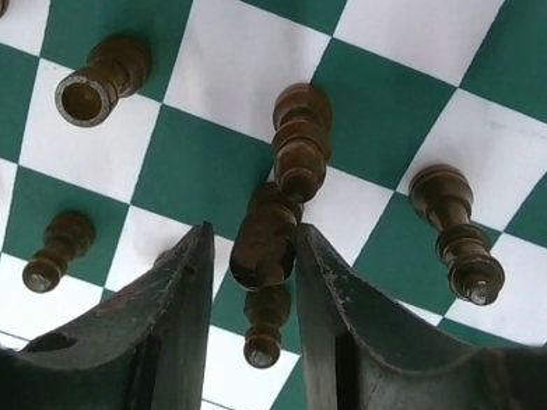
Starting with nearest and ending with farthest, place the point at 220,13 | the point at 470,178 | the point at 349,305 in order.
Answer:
the point at 349,305, the point at 220,13, the point at 470,178

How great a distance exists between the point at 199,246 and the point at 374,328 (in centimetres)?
5.2

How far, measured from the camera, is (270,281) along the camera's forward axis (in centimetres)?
14.6

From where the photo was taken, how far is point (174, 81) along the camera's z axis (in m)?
0.154

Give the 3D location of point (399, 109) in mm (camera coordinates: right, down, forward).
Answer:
(35, -27, 153)

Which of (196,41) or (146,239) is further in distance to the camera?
(146,239)

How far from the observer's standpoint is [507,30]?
13.9cm

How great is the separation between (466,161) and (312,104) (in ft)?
0.164

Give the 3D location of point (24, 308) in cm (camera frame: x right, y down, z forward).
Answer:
(-9.1, 3.8, 20.2)

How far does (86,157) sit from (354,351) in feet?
0.405

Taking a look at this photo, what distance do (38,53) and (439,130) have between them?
116mm

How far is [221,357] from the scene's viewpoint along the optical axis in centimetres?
20.7

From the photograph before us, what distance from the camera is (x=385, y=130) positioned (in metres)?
0.156

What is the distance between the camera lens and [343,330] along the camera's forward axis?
81 millimetres

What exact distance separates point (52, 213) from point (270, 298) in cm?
7.7

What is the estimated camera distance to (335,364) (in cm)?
7.4

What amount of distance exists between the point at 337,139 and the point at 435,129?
2.8cm

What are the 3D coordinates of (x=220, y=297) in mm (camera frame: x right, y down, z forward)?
(-18, 32, 193)

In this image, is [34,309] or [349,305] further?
[34,309]

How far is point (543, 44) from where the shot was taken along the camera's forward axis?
140mm

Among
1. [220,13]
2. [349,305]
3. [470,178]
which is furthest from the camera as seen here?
[470,178]

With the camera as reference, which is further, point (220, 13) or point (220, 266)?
point (220, 266)

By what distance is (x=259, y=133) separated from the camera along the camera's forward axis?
6.30 inches
